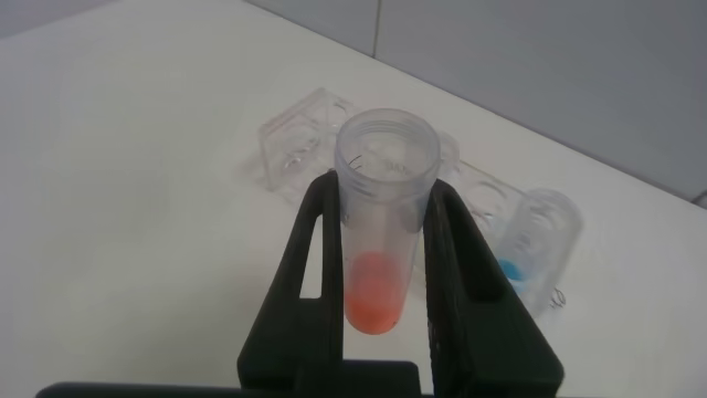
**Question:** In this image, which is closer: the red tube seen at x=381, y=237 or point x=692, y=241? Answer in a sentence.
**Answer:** Between the red tube seen at x=381, y=237 and point x=692, y=241, the lens is nearest to the red tube seen at x=381, y=237.

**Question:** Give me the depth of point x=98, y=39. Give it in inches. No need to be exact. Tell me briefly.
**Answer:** The distance between the lens and point x=98, y=39 is 19 in.

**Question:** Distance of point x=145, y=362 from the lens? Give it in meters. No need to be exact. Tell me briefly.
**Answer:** In camera coordinates, point x=145, y=362 has a depth of 0.24 m.

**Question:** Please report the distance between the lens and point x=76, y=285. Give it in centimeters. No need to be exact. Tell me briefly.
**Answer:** The distance between the lens and point x=76, y=285 is 27 cm.

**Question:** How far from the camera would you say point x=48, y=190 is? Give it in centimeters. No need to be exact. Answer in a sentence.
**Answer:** From the viewpoint of this photo, point x=48, y=190 is 32 cm away.

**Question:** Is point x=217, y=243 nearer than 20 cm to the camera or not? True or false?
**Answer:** False

